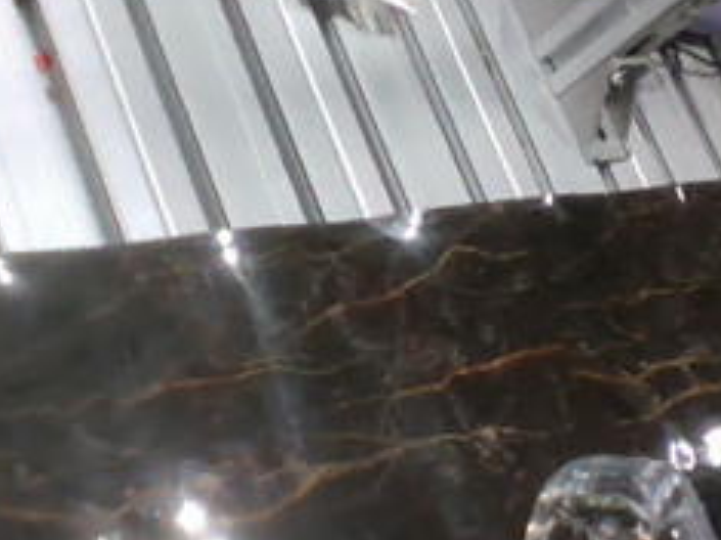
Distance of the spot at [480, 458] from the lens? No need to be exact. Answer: Around 0.50 m
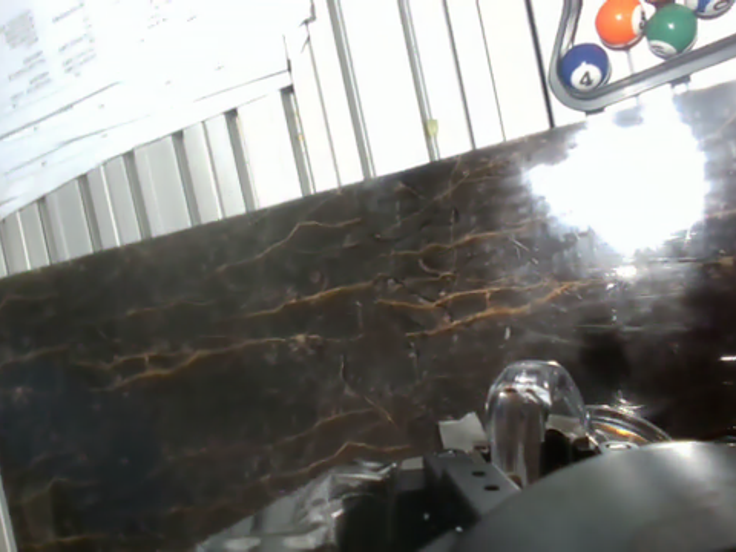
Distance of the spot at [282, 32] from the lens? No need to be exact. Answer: Around 0.45 m
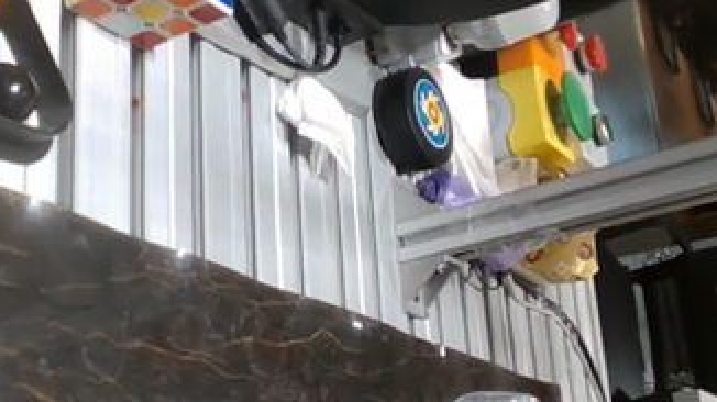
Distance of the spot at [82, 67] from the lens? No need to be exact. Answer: Around 0.45 m
